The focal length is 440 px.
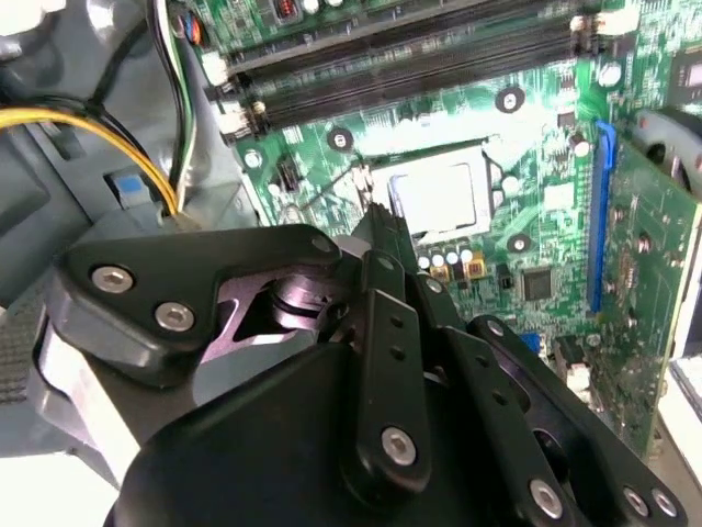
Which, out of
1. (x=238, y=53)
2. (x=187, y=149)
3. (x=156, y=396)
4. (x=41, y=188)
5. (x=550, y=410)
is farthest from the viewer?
(x=41, y=188)

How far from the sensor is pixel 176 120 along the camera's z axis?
0.211m

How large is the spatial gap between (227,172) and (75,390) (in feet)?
0.555

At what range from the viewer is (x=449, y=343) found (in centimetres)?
9.8

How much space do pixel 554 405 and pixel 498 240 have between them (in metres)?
0.139

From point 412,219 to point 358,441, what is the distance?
0.166m

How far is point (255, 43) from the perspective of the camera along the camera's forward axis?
0.179m

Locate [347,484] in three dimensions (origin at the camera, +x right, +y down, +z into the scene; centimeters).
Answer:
(0.0, 3.2, 6.1)

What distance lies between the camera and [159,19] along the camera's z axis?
6.65 inches

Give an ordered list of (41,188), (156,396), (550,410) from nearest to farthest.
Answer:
(156,396), (550,410), (41,188)

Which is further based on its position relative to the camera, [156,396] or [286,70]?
[286,70]

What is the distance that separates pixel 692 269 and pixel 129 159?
0.251 meters

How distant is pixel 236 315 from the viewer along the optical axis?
0.099m

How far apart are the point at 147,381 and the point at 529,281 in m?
0.214

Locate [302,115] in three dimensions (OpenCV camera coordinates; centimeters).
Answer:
(-2.1, -6.4, 19.1)

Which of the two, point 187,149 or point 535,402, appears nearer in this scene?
point 535,402

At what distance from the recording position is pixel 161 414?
6.8cm

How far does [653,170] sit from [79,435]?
7.22 inches

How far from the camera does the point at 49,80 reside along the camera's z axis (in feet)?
0.677

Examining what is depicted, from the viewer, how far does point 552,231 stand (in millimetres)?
220

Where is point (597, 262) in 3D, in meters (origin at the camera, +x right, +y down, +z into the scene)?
(0.124, 0.001, 0.216)

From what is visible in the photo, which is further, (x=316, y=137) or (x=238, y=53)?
(x=316, y=137)

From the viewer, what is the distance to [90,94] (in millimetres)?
208
